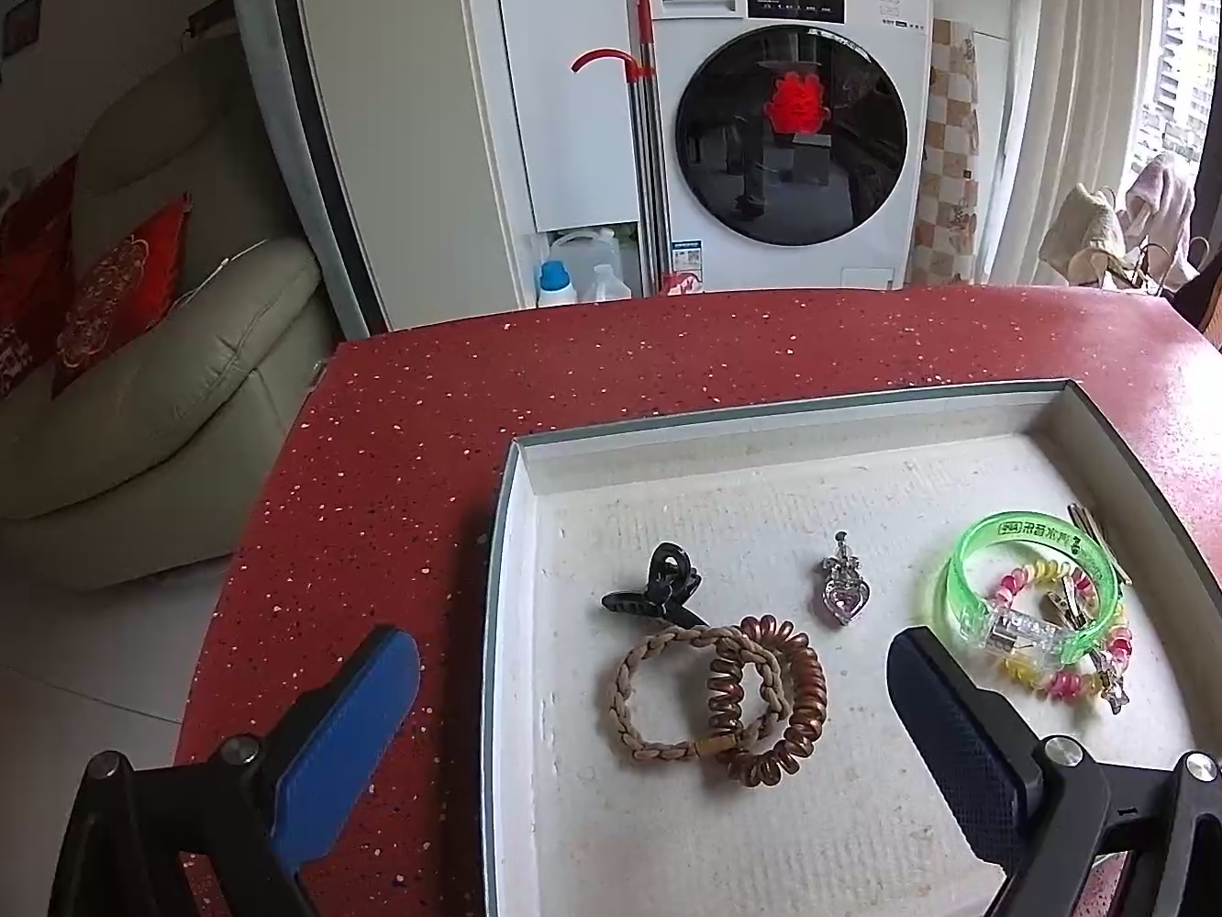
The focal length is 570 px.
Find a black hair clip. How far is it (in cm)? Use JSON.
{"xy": [673, 578], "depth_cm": 20.3}
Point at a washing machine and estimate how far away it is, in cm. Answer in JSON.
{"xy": [791, 61], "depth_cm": 87.7}
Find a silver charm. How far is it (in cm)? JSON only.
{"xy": [847, 591], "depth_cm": 20.6}
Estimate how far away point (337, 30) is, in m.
0.555
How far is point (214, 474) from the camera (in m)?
0.691
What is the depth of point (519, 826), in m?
0.149
